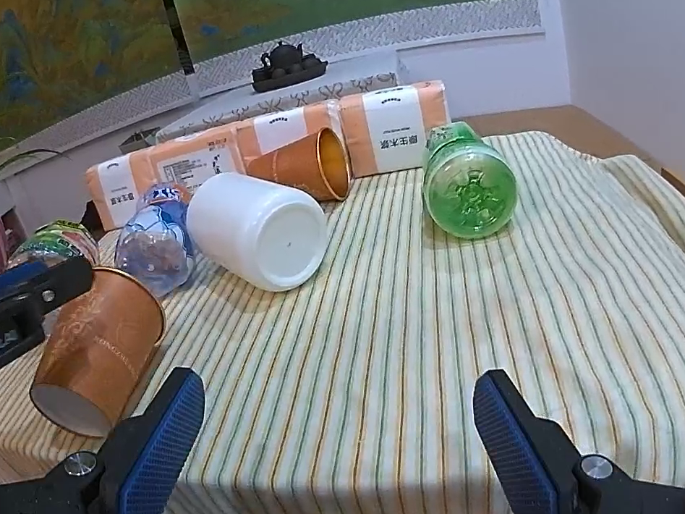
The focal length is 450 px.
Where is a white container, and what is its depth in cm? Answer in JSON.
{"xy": [260, 229], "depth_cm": 27.5}
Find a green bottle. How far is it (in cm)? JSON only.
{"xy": [469, 183], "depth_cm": 29.3}
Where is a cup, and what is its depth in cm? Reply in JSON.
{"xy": [103, 340], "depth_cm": 21.9}
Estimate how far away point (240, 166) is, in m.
0.48
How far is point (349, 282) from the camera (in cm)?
30.4
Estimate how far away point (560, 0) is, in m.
1.40
